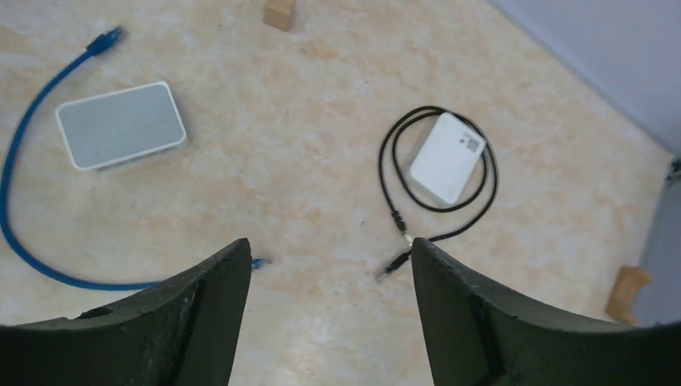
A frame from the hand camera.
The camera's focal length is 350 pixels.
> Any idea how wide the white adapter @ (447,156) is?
Approx. 2.8 inches
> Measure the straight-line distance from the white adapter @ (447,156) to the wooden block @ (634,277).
Approx. 12.6 inches
